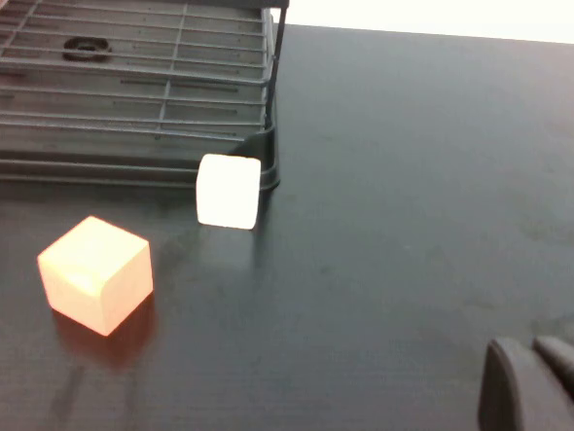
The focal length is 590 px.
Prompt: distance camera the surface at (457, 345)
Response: 30.9 centimeters.

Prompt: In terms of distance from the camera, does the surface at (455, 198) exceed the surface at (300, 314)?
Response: Yes.

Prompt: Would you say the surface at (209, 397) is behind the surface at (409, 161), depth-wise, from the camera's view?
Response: No.

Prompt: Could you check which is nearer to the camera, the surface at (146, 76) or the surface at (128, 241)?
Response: The surface at (128, 241).

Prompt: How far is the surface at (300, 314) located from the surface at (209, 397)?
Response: 6.7 centimeters.

